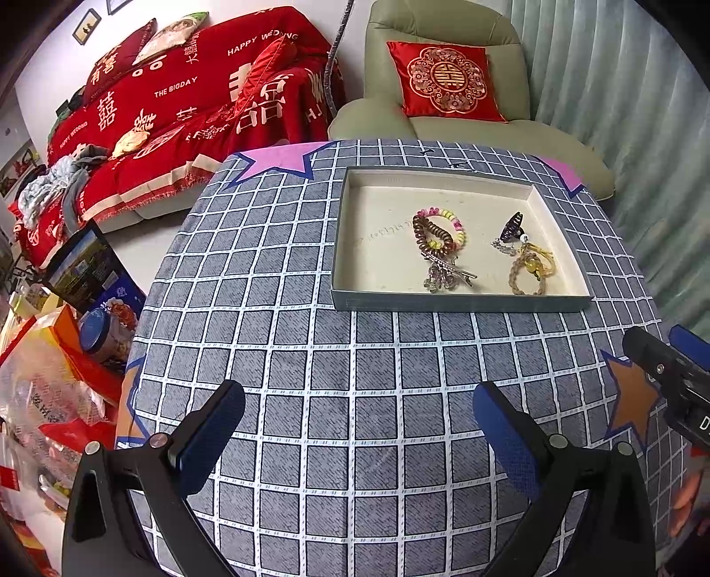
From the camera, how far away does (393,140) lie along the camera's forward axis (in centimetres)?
45.9

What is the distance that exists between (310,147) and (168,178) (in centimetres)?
79.6

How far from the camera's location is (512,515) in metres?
0.152

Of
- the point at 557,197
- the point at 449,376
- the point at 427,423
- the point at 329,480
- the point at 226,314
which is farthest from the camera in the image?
the point at 557,197

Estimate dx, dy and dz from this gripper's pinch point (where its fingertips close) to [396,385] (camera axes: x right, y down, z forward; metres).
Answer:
(0.033, 0.035, 0.094)

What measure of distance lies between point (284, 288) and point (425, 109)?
0.907 m

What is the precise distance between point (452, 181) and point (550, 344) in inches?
10.04

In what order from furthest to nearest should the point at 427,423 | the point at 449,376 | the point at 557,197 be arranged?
the point at 557,197
the point at 449,376
the point at 427,423

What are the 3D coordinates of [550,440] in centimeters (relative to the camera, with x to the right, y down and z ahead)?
(6.0, 4.2, 6.2)

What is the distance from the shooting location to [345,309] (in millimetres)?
259

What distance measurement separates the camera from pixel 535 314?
253mm

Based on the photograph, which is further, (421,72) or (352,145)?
(421,72)

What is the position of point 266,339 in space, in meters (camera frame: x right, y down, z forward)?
(-0.089, 0.034, 0.251)

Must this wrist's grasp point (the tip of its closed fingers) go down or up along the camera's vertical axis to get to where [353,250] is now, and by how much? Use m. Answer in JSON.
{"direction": "up", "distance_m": 0.094}

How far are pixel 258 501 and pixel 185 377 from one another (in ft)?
0.461

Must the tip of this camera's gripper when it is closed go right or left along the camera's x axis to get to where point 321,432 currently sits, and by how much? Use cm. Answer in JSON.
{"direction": "left", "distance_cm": 2.9}

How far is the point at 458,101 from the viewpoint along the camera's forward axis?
75.0 centimetres

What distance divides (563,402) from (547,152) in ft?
2.780

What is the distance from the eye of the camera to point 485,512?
0.520ft

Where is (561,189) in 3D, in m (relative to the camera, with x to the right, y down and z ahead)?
(0.393, -0.220, 0.388)

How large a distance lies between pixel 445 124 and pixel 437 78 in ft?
0.706

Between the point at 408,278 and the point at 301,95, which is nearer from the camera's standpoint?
the point at 408,278

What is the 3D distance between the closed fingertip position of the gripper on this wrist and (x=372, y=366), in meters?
0.106

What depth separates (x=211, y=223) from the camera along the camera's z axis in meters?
0.348

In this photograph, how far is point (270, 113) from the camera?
2.250 ft

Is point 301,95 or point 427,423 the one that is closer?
point 427,423

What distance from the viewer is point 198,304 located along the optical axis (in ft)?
0.904
